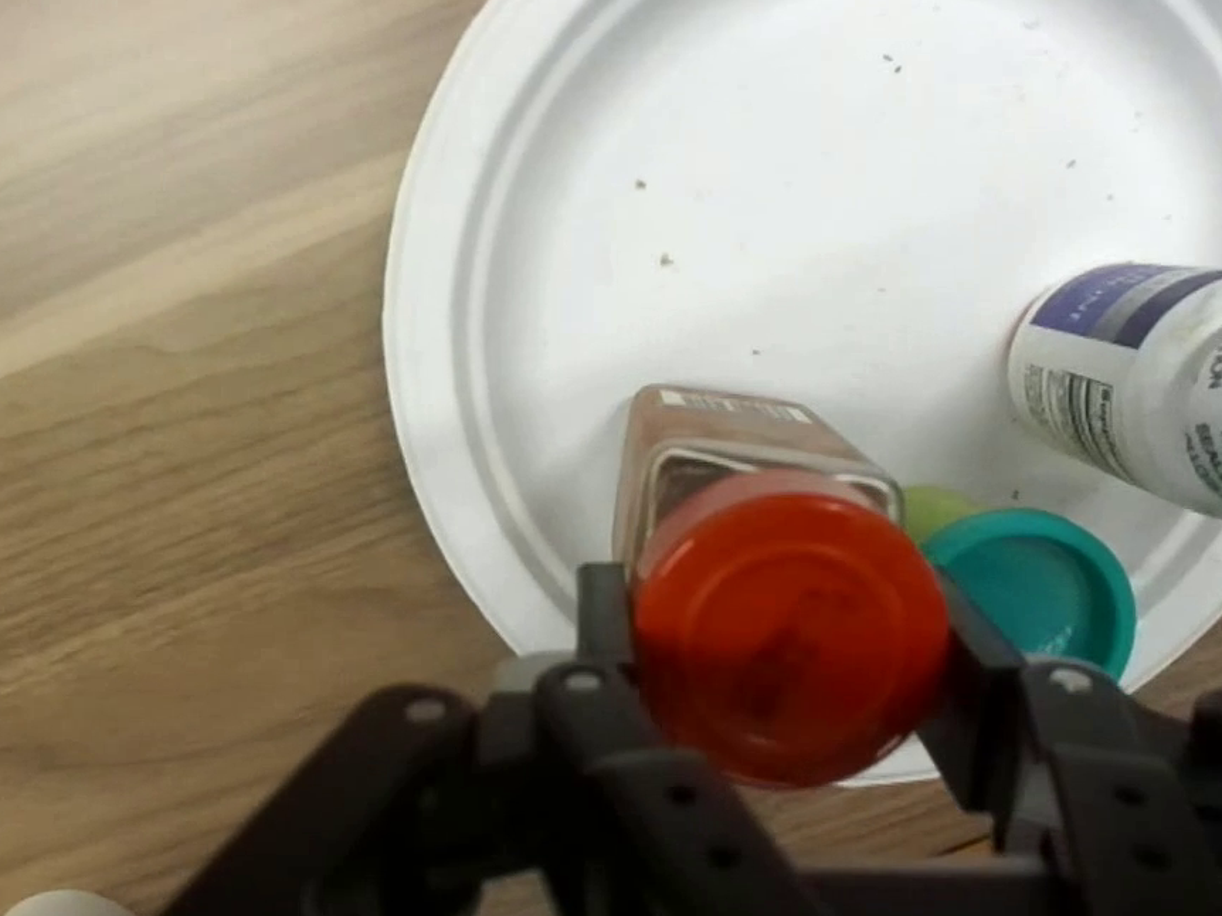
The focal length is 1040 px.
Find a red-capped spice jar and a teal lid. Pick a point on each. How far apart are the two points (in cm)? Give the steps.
Red-capped spice jar: at (788, 599), depth ≈ 14.0 cm
Teal lid: at (1021, 560), depth ≈ 20.6 cm
Offset in the image plane ≈ 6.0 cm
Depth offset = 20.6 - 14.0 = 6.6 cm
Distance = √(offset in the image plane² + depth offset²) = √(6.0² + 6.6²) = 8.9 cm
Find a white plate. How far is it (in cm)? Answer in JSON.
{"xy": [763, 173], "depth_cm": 23.5}
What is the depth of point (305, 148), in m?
0.232
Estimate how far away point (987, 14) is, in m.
0.227
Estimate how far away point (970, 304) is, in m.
0.245
